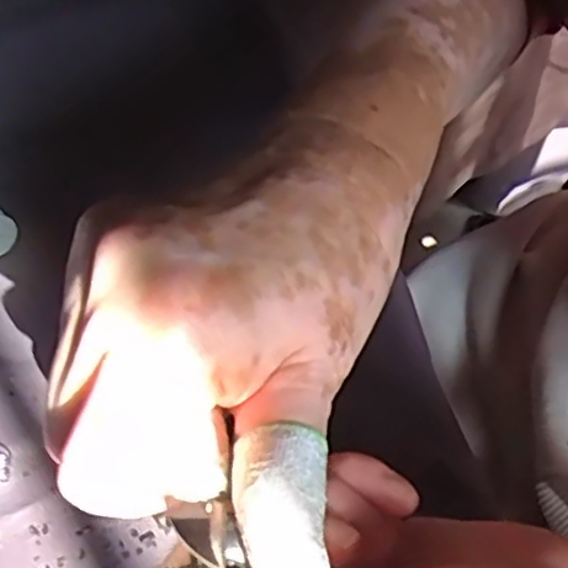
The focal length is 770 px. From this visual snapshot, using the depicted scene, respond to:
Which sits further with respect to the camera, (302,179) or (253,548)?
(302,179)

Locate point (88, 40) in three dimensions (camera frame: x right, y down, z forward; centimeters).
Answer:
(-11.8, -14.7, 47.9)

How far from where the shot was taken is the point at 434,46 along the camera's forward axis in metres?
0.261

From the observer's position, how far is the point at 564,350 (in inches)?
14.13

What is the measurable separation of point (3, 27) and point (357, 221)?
0.359 meters

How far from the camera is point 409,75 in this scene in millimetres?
243

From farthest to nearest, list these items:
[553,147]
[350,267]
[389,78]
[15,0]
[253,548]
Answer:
[553,147], [15,0], [389,78], [350,267], [253,548]

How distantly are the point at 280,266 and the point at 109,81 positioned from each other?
377 mm

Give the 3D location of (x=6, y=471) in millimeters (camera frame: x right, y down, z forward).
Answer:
(-111, 75, 308)

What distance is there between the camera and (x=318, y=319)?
0.587 feet

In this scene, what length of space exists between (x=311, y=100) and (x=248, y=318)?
9.1 cm

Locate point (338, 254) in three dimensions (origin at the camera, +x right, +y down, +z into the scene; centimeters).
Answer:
(1.3, -0.7, 18.6)

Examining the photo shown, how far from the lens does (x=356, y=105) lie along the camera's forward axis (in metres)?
0.227

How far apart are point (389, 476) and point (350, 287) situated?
5.4 cm

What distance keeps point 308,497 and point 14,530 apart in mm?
182

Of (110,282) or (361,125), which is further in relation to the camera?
(361,125)

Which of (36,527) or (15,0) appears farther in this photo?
(15,0)

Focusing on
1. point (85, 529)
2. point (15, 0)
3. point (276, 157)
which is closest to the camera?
point (276, 157)

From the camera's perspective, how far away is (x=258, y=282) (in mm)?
170

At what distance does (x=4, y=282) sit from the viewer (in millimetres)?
365

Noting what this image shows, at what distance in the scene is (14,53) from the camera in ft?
1.506

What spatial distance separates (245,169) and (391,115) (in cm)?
5.1

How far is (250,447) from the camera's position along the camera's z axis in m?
0.165
